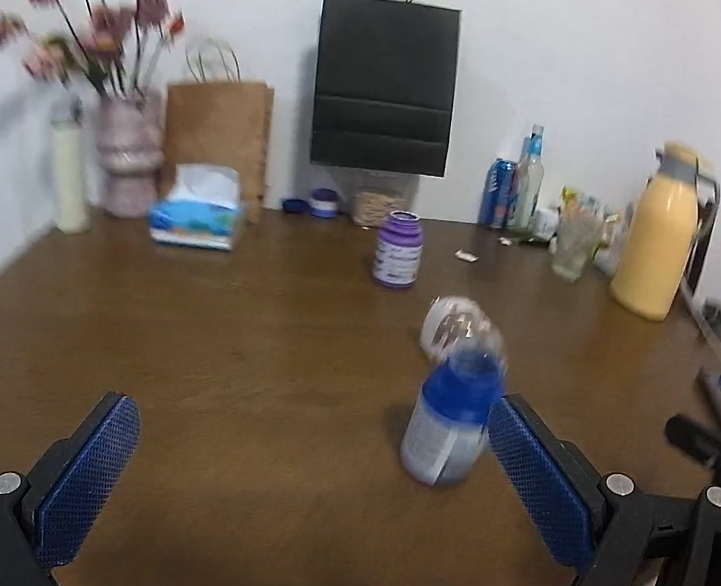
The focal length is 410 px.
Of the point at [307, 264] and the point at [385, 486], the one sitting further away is the point at [307, 264].
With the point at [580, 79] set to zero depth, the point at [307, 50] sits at -12.5 cm.
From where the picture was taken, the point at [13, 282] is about 40.8 cm away.
